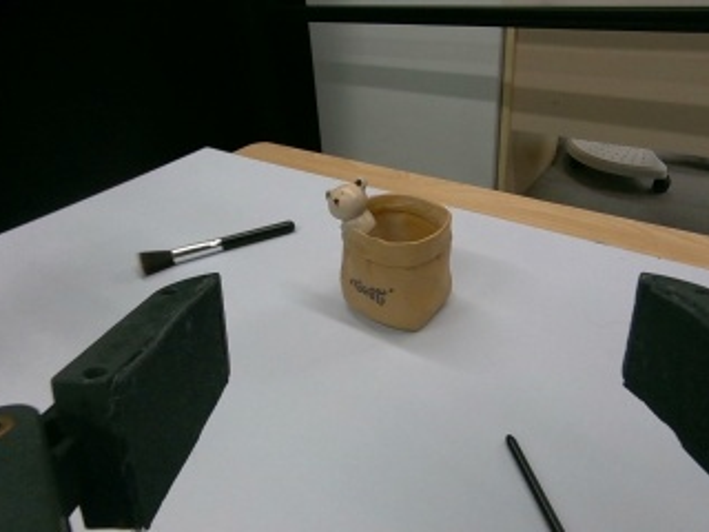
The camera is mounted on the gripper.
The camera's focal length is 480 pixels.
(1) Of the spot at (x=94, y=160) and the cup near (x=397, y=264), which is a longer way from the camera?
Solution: The spot at (x=94, y=160).
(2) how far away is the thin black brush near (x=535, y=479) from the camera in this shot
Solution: 24.3 cm.
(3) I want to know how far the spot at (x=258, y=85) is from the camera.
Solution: 163.3 cm.
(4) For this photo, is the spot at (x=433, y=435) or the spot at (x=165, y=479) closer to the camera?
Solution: The spot at (x=165, y=479).
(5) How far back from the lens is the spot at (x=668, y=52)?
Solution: 118.3 cm.
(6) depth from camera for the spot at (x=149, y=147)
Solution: 152.2 cm.
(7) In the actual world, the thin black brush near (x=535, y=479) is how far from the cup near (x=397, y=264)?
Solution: 14.8 cm.
